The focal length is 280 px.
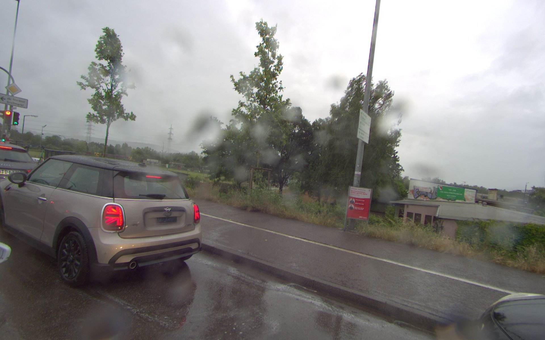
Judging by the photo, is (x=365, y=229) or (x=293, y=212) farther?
(x=293, y=212)

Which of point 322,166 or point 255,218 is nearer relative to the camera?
point 255,218

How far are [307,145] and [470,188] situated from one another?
98.2 ft

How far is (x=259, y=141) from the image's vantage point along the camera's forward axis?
37.8 ft

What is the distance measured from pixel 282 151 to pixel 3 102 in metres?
28.7

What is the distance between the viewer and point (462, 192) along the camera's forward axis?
47650mm

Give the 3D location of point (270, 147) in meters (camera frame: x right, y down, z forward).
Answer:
(-0.46, -3.97, 37.99)

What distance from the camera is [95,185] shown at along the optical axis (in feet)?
11.0

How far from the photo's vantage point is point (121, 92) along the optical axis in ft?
60.1

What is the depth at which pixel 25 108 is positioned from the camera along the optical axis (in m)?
18.8

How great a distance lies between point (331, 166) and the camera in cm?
3574

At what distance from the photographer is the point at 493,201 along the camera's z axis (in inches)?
1890

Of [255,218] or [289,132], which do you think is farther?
[289,132]

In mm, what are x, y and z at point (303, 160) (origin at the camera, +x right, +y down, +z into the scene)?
(4181, -2297, 39171)

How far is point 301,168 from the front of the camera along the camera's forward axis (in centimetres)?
4700

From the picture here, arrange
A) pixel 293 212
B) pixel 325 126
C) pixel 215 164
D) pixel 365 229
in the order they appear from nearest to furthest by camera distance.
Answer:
pixel 365 229, pixel 293 212, pixel 325 126, pixel 215 164

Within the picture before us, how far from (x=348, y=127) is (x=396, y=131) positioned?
18.0 feet

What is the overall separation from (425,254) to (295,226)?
3244 mm

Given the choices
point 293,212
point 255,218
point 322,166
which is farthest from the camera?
point 322,166

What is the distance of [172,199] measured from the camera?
3.78 m

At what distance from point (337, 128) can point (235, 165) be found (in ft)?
52.9

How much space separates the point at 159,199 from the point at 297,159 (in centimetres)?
4313

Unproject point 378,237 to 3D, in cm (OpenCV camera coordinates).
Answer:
(284, 156, 759)
